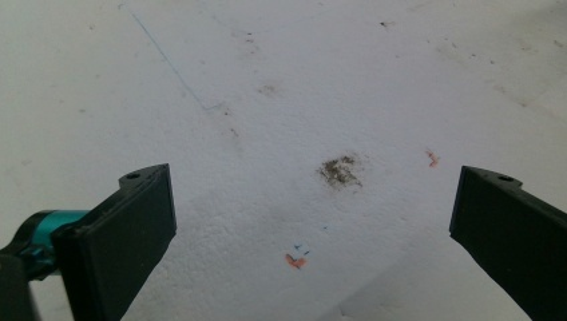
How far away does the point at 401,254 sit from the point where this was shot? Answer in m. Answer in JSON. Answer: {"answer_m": 0.136}
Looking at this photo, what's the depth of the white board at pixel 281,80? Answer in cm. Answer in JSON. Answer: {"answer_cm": 19.9}
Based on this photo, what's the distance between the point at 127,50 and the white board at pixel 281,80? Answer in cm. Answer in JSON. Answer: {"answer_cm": 11.5}
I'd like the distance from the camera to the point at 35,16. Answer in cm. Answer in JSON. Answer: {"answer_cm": 22.7}
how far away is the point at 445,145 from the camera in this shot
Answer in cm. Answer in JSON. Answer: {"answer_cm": 17.5}
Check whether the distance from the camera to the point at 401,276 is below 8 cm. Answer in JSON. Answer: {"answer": false}
